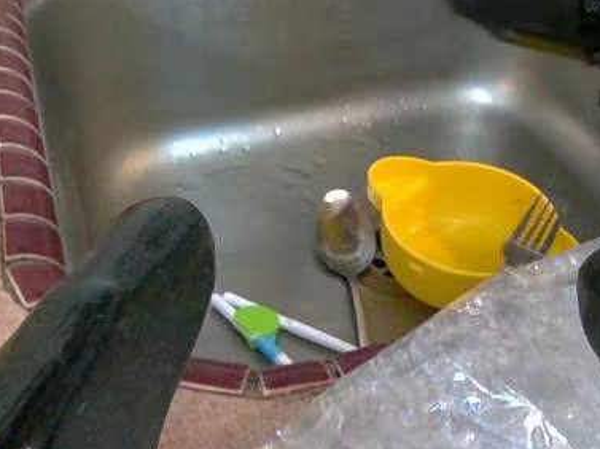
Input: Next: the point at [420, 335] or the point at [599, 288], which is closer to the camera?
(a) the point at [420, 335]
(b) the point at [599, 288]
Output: (b)
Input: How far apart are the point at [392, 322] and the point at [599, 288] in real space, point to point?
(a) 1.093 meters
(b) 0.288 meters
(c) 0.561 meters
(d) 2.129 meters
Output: (b)
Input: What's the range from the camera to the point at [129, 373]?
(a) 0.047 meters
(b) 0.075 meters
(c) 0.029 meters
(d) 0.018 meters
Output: (b)
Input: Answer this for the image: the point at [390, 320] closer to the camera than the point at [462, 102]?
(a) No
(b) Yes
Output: (b)
